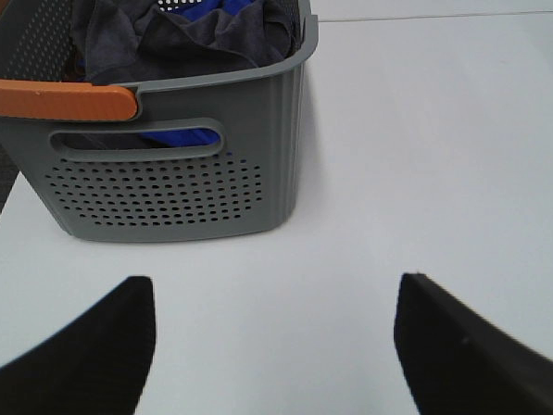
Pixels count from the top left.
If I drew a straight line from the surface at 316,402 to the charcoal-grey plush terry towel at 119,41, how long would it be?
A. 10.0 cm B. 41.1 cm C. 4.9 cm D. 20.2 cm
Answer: B
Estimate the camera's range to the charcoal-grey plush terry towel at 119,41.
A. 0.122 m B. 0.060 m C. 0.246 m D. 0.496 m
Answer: D
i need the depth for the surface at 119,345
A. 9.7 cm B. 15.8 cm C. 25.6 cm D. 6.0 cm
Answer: A
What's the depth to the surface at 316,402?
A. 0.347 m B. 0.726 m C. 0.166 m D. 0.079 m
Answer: A
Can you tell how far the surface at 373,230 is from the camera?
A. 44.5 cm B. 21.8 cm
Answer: A
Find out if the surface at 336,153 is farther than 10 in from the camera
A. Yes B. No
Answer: A
